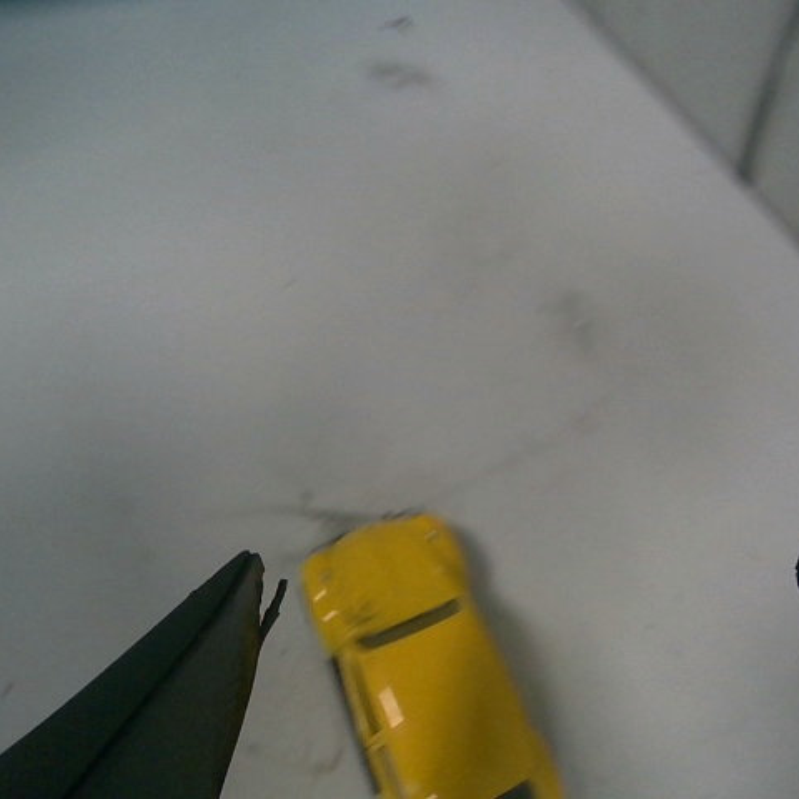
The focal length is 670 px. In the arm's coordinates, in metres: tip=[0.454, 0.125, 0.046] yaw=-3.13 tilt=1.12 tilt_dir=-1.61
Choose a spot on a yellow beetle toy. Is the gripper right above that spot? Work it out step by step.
Yellow beetle toy: at (416, 666)
Spot straight below the gripper: (445, 672)
Offset right in the image ≈ -0.007 m
Offset up in the image ≈ 0.001 m
Image right, in the arm's axes = (cos(yaw), sin(yaw)) = (cos(-3.13), sin(-3.13)) = (-1.000, -0.012)
Image up, in the arm's axes = (-sin(yaw), cos(yaw)) = (0.012, -1.000)
Move = offset right * image right + offset up * image up = -0.007 * (-1.000, -0.012) + 0.001 * (0.012, -1.000) = (0.007, -0.001) m
Target = tip + move = (0.454, 0.125) + (0.007, -0.001) = (0.461, 0.124) m
Length of the move = sqrt(0.007^2 + (-0.001)^2) = 0.007 m
Lined up (within 0.02 m)? 0.007 < 0.02, so yes
